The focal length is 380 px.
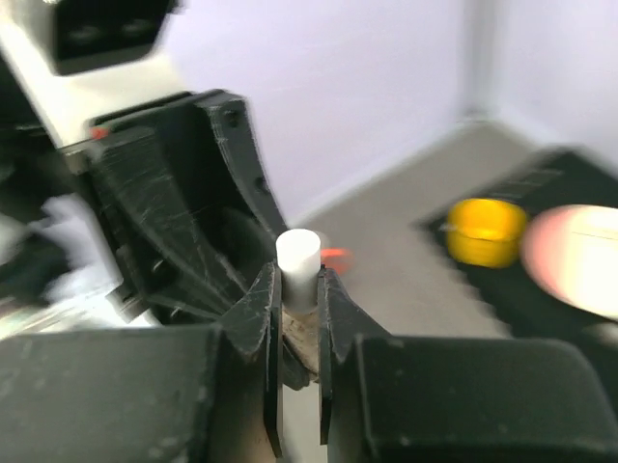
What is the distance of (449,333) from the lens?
1.970 feet

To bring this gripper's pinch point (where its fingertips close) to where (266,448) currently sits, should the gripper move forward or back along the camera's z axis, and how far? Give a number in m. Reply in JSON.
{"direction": "back", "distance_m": 0.073}

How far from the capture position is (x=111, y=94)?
0.152 metres

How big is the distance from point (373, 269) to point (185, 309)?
58.4 cm

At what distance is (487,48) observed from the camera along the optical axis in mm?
767

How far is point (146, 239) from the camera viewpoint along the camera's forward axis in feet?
0.489

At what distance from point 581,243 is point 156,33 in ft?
2.278

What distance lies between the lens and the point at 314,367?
154 millimetres

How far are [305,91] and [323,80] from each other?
0.140 feet

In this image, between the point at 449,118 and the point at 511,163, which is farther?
the point at 449,118

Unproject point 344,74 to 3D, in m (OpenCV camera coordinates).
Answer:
(0.067, -0.309, 0.745)

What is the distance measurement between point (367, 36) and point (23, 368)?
79.7cm

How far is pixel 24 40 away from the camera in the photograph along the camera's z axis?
0.131 meters

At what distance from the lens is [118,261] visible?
153 millimetres

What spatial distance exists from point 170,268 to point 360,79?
0.710 meters

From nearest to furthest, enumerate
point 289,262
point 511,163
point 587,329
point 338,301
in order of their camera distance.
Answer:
1. point 338,301
2. point 289,262
3. point 587,329
4. point 511,163

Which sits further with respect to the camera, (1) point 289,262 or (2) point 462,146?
(2) point 462,146

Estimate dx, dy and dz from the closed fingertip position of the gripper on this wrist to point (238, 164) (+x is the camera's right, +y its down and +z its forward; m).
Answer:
(-0.029, -0.047, 0.017)

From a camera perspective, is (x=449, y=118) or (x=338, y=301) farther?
(x=449, y=118)

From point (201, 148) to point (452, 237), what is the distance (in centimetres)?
58.8

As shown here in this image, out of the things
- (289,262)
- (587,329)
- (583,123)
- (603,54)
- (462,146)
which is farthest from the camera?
(462,146)

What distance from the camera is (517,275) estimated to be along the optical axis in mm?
617

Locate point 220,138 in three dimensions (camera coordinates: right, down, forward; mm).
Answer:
(-39, -40, 163)

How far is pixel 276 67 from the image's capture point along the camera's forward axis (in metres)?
0.673

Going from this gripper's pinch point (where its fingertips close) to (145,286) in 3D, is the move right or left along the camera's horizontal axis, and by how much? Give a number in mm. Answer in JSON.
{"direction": "left", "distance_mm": 65}

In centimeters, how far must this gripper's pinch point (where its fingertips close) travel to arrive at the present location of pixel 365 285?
56.2

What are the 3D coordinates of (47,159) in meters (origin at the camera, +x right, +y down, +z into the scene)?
(-0.135, -0.037, 0.193)
